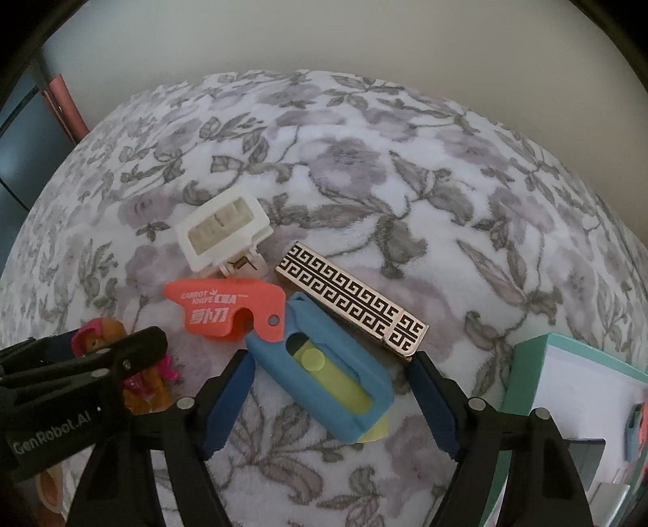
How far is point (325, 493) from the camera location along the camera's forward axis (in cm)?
9.4

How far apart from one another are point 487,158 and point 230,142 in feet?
0.79

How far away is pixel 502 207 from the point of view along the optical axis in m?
0.14

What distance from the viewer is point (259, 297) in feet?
0.37

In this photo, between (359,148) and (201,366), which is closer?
(201,366)

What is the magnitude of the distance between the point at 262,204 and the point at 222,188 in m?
0.04

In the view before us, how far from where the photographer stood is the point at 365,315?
4.47 inches

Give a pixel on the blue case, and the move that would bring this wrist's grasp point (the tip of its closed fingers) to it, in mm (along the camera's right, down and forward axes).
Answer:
(324, 377), offset (-3, 3, -28)

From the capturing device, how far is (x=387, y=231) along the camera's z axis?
0.14m

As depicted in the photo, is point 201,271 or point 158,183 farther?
point 158,183

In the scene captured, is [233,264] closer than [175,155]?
Yes

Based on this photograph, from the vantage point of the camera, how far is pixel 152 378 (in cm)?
10.7

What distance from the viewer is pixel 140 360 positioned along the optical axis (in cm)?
9.3

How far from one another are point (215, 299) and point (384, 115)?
22.1cm

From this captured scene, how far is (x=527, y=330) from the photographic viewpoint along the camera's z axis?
0.12 metres

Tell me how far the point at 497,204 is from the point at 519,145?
0.483 feet

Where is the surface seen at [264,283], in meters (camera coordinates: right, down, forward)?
(-0.031, -0.001, 0.118)

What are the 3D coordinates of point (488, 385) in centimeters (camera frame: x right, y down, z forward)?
(8.9, 5.6, 11.0)
